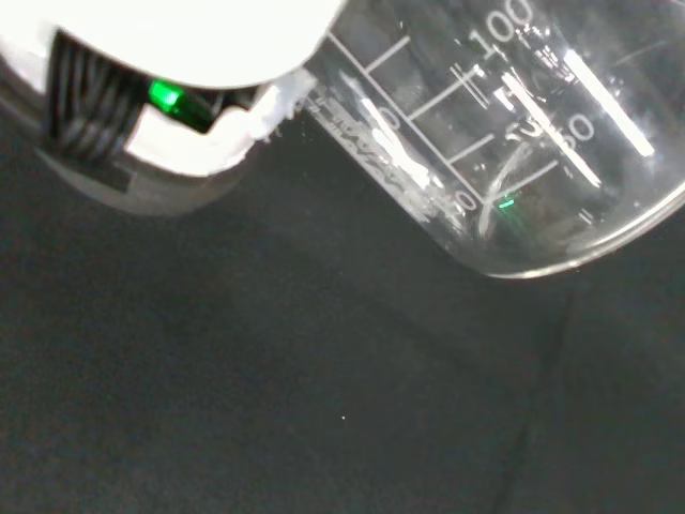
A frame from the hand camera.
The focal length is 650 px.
does pixel (544, 406) sit closer to the lens than pixel (54, 289) does Answer: no
does pixel (303, 395) sit closer to the lens than pixel (86, 319) does Answer: no
Guess how far pixel (149, 353) is from the lens. Answer in mm. Number only. Answer: 227
What distance is pixel (340, 367) from the camera at? Answer in mm. Number only. Answer: 260
Estimate how far from the lens pixel (225, 447) is. Answer in mm. Number only. Answer: 237
How far is pixel (54, 289) from pixel (149, 353)? Answer in mm. Number only. Answer: 38
